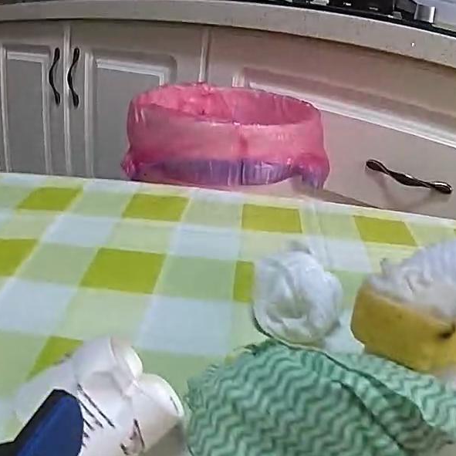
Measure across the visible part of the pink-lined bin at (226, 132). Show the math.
True size ~ 24.0 cm
Opposite edges: (126, 126), (326, 148)
Apparent size = sqrt((326 - 126)**2 + (148 - 126)**2) = 201 px
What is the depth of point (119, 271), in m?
0.35
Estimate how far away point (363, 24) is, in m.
0.58
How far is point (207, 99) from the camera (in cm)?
67.1
